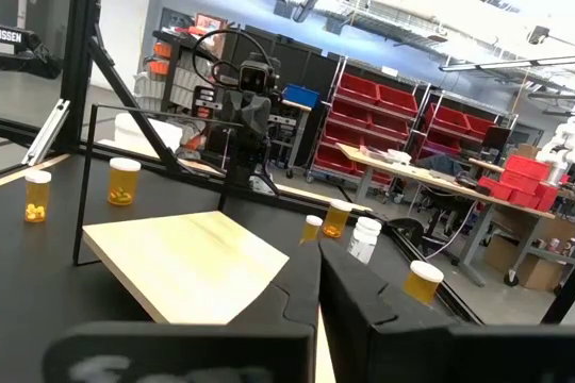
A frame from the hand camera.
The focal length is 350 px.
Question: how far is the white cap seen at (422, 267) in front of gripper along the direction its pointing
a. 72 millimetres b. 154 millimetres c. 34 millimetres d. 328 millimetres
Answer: d

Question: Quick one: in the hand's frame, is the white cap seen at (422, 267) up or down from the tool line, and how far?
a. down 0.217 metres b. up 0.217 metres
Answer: a

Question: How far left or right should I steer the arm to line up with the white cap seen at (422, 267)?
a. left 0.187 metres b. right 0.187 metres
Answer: b

